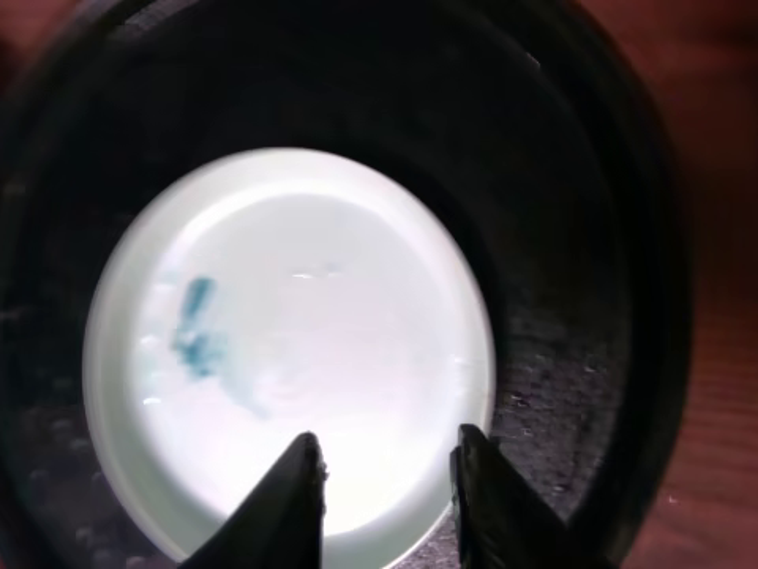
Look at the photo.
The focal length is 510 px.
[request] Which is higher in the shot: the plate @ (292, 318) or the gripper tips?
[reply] the plate @ (292, 318)
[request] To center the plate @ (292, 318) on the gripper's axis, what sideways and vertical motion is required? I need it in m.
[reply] left 0.038 m, down 0.040 m
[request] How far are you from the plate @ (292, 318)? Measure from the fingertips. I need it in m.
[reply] about 0.143 m
